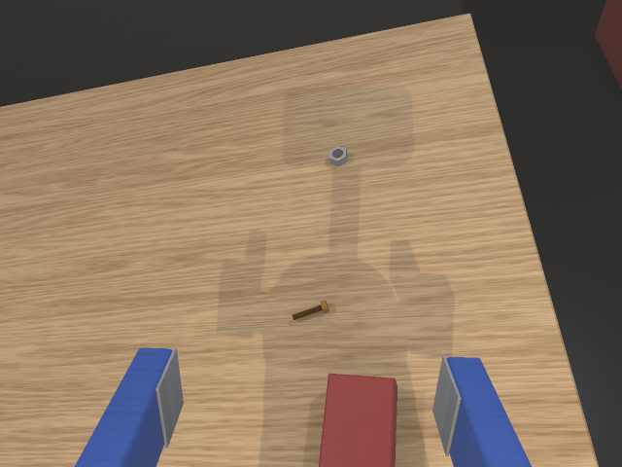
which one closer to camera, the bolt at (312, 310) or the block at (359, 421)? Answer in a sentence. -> Of the bolt at (312, 310) and the block at (359, 421), the lower depth value goes to the block.
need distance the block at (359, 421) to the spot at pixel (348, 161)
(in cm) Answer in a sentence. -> The real-world distance between the block at (359, 421) and the spot at pixel (348, 161) is approximately 28.1 cm.
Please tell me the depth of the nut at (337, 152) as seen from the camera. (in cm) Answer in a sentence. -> The camera is separated from the nut at (337, 152) by 51.6 cm.
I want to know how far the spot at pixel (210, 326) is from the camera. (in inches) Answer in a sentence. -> From where the picture was taken, the spot at pixel (210, 326) is about 17.6 in away.
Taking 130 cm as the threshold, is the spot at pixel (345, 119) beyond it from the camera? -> No.
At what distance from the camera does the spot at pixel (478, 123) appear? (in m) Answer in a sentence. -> The range from the camera to the spot at pixel (478, 123) is 0.497 m.
